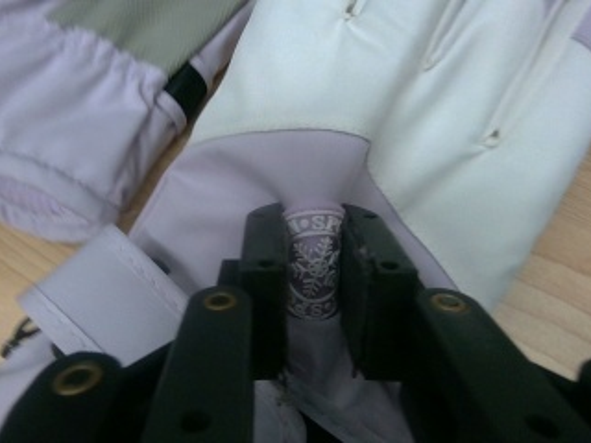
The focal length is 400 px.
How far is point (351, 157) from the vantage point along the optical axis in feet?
0.346

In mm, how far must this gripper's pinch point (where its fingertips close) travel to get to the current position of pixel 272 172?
22

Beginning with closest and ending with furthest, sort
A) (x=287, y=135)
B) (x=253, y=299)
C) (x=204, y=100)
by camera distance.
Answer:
1. (x=253, y=299)
2. (x=287, y=135)
3. (x=204, y=100)

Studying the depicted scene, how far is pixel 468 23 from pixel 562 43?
27 mm

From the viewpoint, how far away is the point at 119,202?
4.77 inches

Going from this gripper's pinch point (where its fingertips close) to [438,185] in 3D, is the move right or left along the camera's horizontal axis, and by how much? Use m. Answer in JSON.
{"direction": "right", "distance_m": 0.040}

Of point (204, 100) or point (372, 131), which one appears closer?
point (372, 131)

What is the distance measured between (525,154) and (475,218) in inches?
0.93

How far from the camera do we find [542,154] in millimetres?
119

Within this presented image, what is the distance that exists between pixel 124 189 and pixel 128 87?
3.7 cm

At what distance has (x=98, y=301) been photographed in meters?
0.083

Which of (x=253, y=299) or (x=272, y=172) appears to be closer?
(x=253, y=299)

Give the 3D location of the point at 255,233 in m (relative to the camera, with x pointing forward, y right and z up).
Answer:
(0.089, -0.009, -0.003)

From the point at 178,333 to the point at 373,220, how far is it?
0.054 m

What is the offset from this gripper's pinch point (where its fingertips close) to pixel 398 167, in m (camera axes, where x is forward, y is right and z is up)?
(0.006, 0.028, 0.022)

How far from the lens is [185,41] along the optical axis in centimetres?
14.5

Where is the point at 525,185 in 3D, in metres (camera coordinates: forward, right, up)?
(0.118, 0.065, 0.010)

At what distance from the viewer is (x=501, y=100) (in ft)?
0.394

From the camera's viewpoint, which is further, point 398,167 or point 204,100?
point 204,100

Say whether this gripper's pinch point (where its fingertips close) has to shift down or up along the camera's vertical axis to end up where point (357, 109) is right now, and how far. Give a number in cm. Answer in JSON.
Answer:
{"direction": "up", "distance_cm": 3.6}

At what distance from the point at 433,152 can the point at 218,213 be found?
0.210 ft

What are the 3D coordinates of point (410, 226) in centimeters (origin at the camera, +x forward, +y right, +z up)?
(11.9, 3.3, -0.1)

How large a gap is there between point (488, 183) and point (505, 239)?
0.054 feet

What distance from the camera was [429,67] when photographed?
0.119 metres

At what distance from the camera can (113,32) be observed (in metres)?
0.140

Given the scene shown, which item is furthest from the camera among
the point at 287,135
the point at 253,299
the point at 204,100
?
the point at 204,100

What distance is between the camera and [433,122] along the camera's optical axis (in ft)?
0.389
